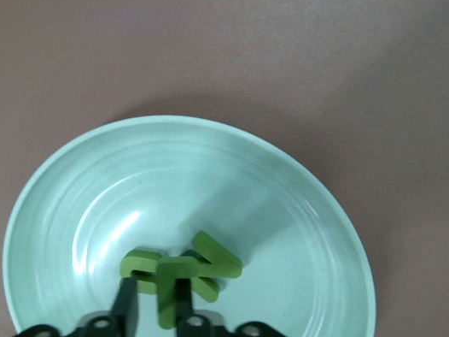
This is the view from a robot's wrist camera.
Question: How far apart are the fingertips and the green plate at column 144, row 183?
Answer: 6 centimetres

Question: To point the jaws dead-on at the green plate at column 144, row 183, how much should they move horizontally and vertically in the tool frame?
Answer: 1 centimetre left / 5 centimetres up

